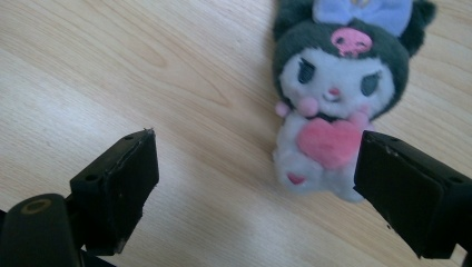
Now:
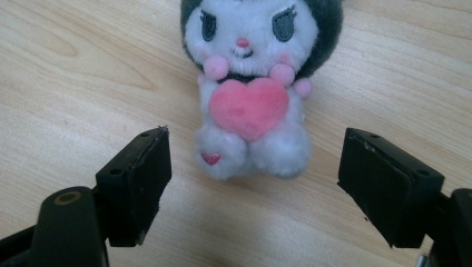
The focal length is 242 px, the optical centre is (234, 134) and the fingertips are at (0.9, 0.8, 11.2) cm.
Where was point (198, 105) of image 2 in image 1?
[271, 128]
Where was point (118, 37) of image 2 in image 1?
[204, 56]
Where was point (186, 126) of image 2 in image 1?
[251, 141]
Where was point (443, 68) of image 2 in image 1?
[464, 122]
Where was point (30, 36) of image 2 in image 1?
[126, 43]
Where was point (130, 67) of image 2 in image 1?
[211, 84]
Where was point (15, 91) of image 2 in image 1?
[104, 90]
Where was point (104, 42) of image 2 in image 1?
[190, 59]
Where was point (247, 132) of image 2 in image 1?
[329, 163]
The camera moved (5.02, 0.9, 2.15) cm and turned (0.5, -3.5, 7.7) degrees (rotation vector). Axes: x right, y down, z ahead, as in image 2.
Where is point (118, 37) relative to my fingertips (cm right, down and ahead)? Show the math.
Same point in image 1: (204, 56)
Lens distortion: small
With the camera's turn undone = (204, 56) rotated by (-0.5, 3.5, -7.7) degrees = (209, 63)
Shift in x = 209 - 118 = 91 px
Pixels from centre = 209 - 234 = -25 px
Depth = (focal length * move right - pixels from centre * move ahead) / shift = (242 * 5.02 - (-25) * 2.15) / 91 = (1214.84 - (-53.75)) / 91 = 1268.59 / 91 = 13.9 cm
Right of the camera = (x - centre x) * depth / focal length = (118 - 234) * 13.9 / 242 = -6.7 cm
Down from the camera = (y - centre y) * depth / focal length = (37 - 134) * 13.9 / 242 = -5.6 cm
From the fingertips = (right, down, depth) - fingertips = (-6.7, -5.6, 13.9) - (0.9, 0.8, 11.2) = (-7.6, -6.4, 2.7) cm
Between the fingers? no
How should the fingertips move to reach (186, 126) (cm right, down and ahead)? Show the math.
Same point in image 1: (251, 141)
Lens distortion: small
With the camera's turn undone = (251, 141) rotated by (-0.5, 3.5, -7.7) degrees = (267, 140)
Shift in x = 267 - 186 = 81 px
Pixels from centre = 267 - 234 = 33 px
Depth = (focal length * move right - pixels from centre * move ahead) / shift = (242 * 5.02 - 33 * 2.15) / 81 = (1214.84 - 70.95) / 81 = 1143.89 / 81 = 14.1 cm
Right of the camera = (x - centre x) * depth / focal length = (186 - 234) * 14.1 / 242 = -2.8 cm
Down from the camera = (y - centre y) * depth / focal length = (126 - 134) * 14.1 / 242 = -0.5 cm
From the fingertips = (right, down, depth) - fingertips = (-2.8, -0.5, 14.1) - (0.9, 0.8, 11.2) = (-3.7, -1.3, 2.9) cm
Between the fingers? no
